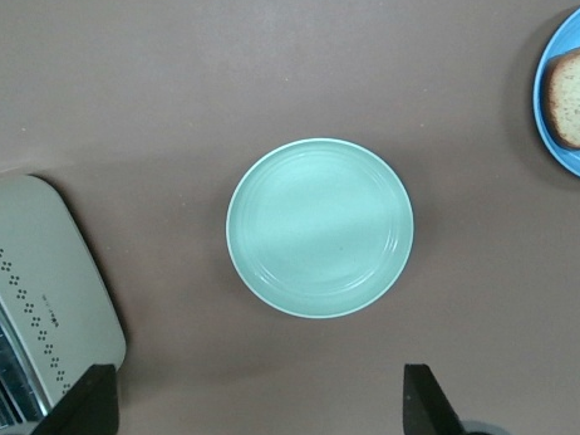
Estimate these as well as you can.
Would a small move of the gripper to the camera's right take it farther from the toaster?
1: no 2: yes
2: yes

Which direction, left or right, do you sweep the toaster to get it closer to the gripper, as the camera sees it?
1: right 2: left
1: right

